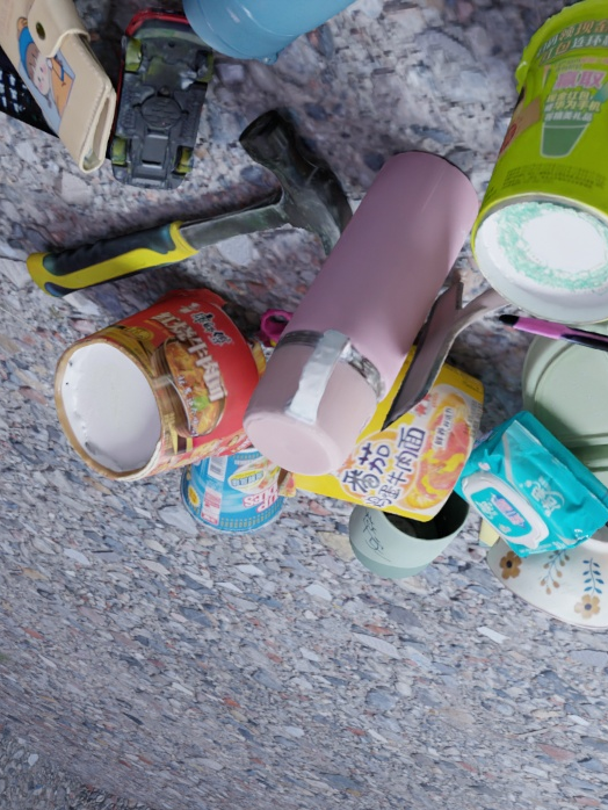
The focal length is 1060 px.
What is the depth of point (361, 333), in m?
0.546
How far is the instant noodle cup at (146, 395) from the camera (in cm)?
80.1
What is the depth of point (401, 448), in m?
0.695
